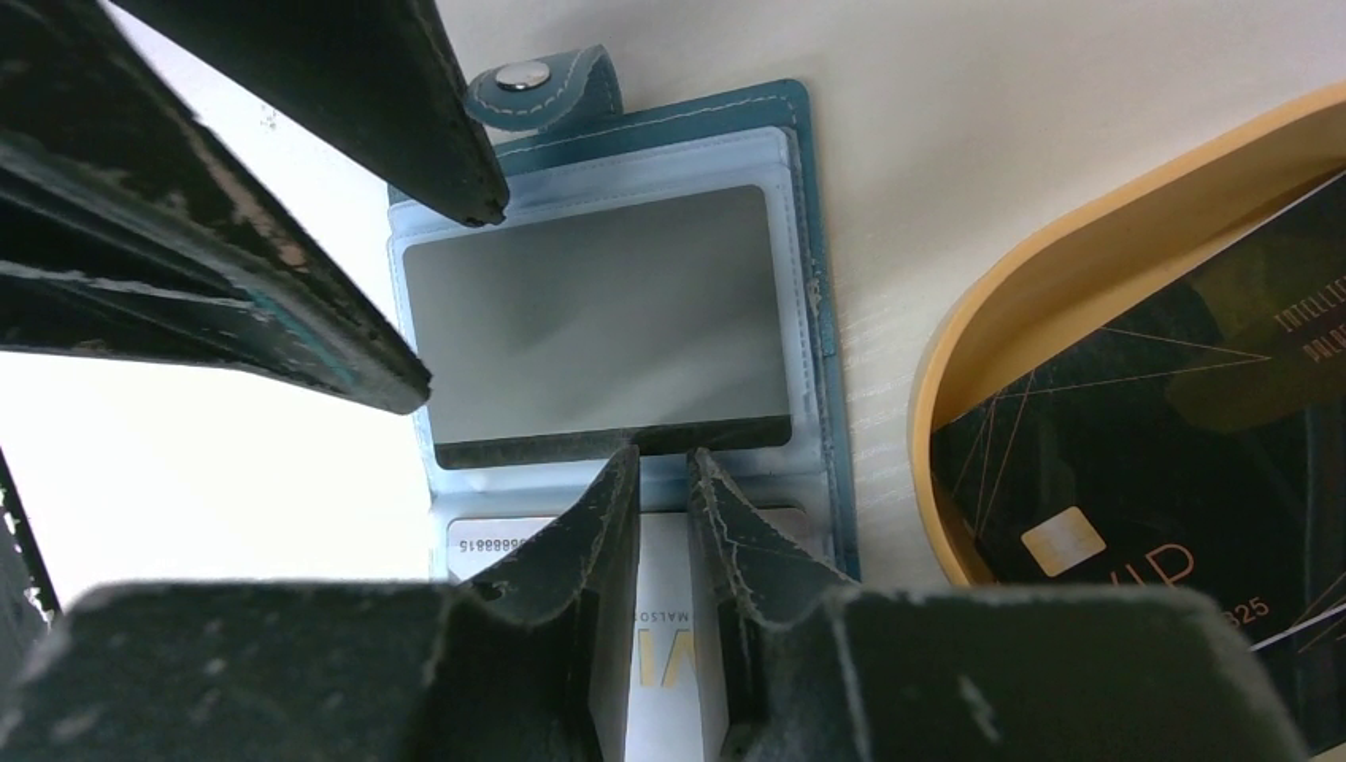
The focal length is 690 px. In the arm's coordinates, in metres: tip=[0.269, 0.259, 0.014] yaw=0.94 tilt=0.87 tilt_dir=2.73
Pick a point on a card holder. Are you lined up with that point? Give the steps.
Card holder: at (619, 321)
Where the gripper would land if lowered straight down: (663, 459)
Error right in the picture ≈ -0.010 m
Error up in the picture ≈ 0.030 m
Picture right, in the arm's axes = (cos(yaw), sin(yaw)) = (cos(0.94), sin(0.94)) = (0.590, 0.808)
Picture up, in the arm's axes = (-sin(yaw), cos(yaw)) = (-0.808, 0.590)
Move = error right * picture right + error up * picture up = -0.010 * (0.590, 0.808) + 0.030 * (-0.808, 0.590) = (-0.030, 0.010) m
Goal = tip + move = (0.269, 0.259) + (-0.030, 0.010) = (0.239, 0.269) m
Distance to move = sqrt((-0.030)^2 + 0.010^2) = 0.032 m
Lined up (within 0.02 m)? 0.032 >= 0.02, so no
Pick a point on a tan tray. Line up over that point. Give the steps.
Tan tray: at (1137, 237)
Where the gripper would land if lowered straight down: (663, 459)
Error right in the picture ≈ 0.085 m
Error up in the picture ≈ 0.042 m
Picture right, in the arm's axes = (cos(yaw), sin(yaw)) = (cos(0.94), sin(0.94)) = (0.590, 0.808)
Picture up, in the arm's axes = (-sin(yaw), cos(yaw)) = (-0.808, 0.590)
Move = error right * picture right + error up * picture up = 0.085 * (0.590, 0.808) + 0.042 * (-0.808, 0.590) = (0.016, 0.093) m
Goal = tip + move = (0.269, 0.259) + (0.016, 0.093) = (0.285, 0.352) m
Distance to move = sqrt(0.016^2 + 0.093^2) = 0.094 m
Lined up already (within 0.02 m)? 0.094 >= 0.02, so no
